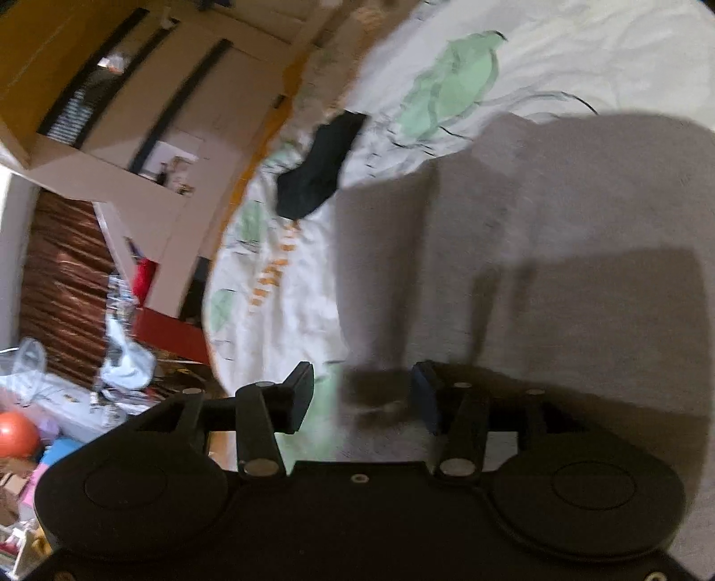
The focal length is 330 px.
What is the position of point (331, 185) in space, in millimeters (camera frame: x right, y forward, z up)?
(-58, 592, 202)

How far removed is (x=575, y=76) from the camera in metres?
0.20

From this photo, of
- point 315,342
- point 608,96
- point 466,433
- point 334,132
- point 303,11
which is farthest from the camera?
point 303,11

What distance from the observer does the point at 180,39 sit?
35.63 inches

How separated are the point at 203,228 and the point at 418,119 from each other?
33.46 inches

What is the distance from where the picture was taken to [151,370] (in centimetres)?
173.8

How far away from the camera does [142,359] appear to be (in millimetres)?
1697

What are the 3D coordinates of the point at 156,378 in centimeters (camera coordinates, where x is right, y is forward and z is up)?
(-137.2, 185.3, -55.4)

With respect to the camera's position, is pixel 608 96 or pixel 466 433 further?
pixel 608 96

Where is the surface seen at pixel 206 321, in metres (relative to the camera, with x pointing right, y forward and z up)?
(-0.410, 0.803, -0.068)

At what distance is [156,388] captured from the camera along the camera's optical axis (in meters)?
1.87

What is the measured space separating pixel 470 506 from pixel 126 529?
6.0cm

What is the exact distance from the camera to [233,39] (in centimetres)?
101.8

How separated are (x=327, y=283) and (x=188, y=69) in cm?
118.9

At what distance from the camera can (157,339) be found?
34.88 inches

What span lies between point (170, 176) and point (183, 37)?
65.7cm

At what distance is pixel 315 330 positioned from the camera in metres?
0.42

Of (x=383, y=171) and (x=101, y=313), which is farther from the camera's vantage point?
(x=101, y=313)

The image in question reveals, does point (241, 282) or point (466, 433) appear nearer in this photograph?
point (466, 433)

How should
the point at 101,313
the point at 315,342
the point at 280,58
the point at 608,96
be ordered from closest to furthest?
the point at 608,96
the point at 315,342
the point at 280,58
the point at 101,313

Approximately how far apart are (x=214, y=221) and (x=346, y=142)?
0.64 meters

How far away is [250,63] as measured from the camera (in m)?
1.07

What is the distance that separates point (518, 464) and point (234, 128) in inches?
51.17
